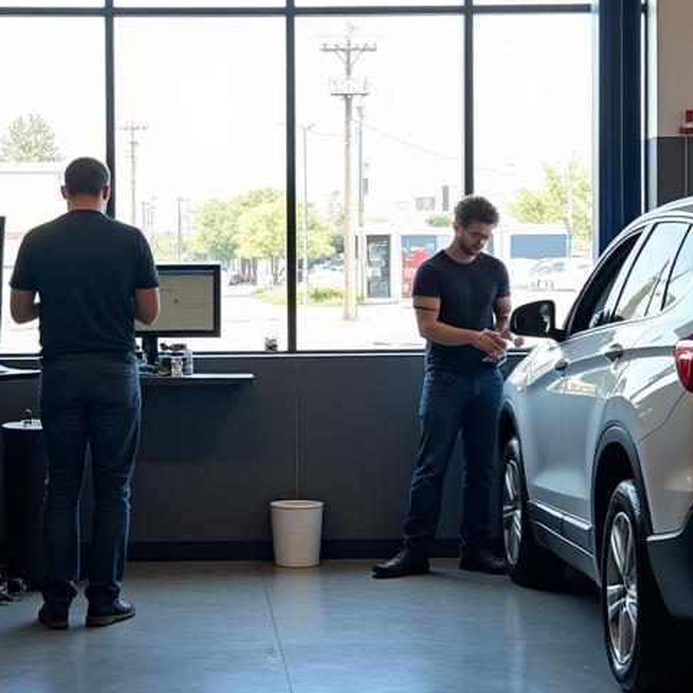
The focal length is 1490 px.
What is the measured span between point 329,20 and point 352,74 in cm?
30

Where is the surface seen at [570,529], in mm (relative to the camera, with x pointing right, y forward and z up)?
(807, 5517, -665)

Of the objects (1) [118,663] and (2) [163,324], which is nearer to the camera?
(1) [118,663]

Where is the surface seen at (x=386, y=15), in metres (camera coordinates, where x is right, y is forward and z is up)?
(0.20, 7.82, 1.73)

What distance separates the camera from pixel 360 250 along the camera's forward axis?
7.87 metres

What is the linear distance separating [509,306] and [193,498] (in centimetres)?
186

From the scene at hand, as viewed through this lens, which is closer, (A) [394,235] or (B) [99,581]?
(B) [99,581]

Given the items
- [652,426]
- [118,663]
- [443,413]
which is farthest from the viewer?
[443,413]

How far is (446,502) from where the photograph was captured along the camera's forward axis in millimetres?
7630

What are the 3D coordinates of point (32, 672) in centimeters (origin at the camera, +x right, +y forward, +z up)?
(-108, 509, -112)

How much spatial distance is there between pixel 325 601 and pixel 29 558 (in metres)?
1.38

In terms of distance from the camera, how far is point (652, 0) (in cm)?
789

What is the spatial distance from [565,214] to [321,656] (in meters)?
3.39

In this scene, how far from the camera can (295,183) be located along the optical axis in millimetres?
7826

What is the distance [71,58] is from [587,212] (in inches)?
111

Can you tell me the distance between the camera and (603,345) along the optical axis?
16.7 feet

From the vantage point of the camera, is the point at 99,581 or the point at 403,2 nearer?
the point at 99,581

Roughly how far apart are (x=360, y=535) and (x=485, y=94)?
240 centimetres

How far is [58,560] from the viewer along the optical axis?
5853 millimetres

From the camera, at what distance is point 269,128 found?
779 cm

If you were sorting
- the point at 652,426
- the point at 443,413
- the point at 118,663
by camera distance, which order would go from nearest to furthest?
the point at 652,426
the point at 118,663
the point at 443,413

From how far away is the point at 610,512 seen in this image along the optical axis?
482 centimetres

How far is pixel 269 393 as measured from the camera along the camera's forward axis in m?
7.60
